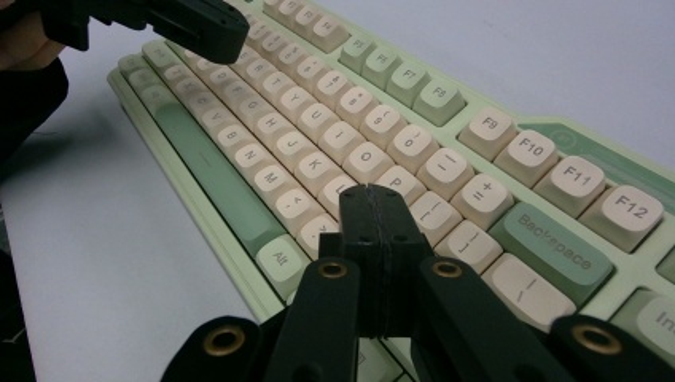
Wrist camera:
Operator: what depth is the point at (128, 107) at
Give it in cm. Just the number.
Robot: 21.8
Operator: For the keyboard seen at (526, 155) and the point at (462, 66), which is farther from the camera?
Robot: point at (462, 66)
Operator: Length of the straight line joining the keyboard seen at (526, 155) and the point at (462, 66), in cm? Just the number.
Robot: 11.0
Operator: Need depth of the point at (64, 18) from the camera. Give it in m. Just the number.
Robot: 0.152
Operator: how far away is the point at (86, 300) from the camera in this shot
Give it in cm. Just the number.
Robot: 17.2
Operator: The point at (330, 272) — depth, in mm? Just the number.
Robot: 70
